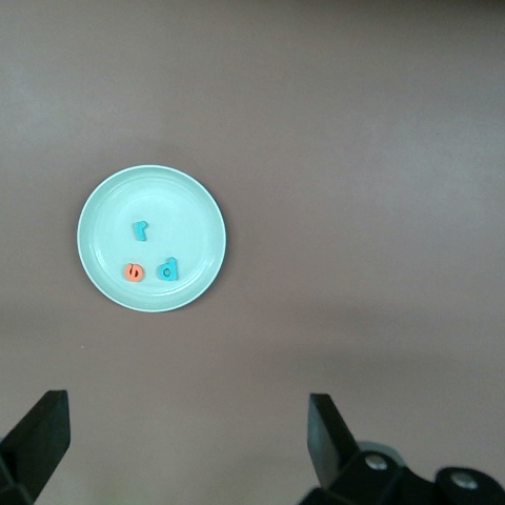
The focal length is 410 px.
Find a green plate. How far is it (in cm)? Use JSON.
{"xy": [181, 206], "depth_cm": 55.9}
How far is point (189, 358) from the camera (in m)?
0.598
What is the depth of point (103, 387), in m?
0.602
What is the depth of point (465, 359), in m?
0.609
